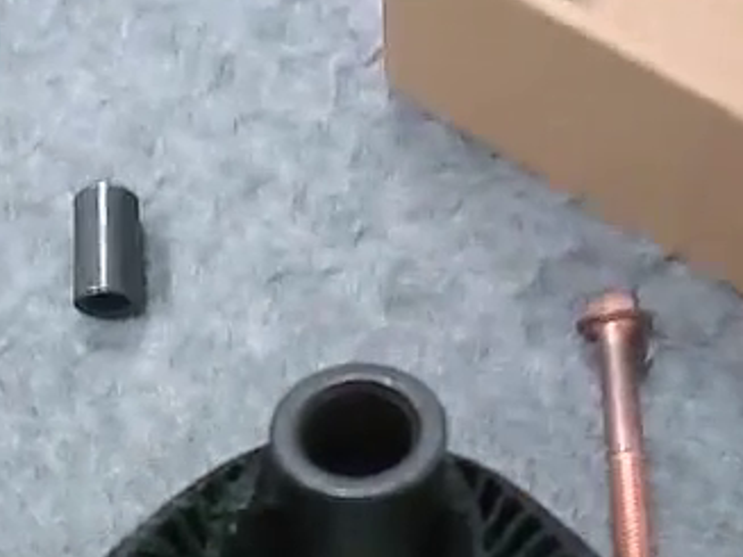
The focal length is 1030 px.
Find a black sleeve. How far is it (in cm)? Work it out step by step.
Location: (362, 501)
Edge pixels: (284, 519), (445, 508)
Size in the image = sqrt((445 - 284)^2 + (519 - 508)^2) = 161 px
True size ≈ 1.9 cm
Distance from the camera = focal length * true size / size in the image = 1030 * 1.9 / 161 = 12.2 cm
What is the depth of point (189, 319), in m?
0.283
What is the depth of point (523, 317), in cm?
28.3
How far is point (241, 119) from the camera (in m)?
0.311
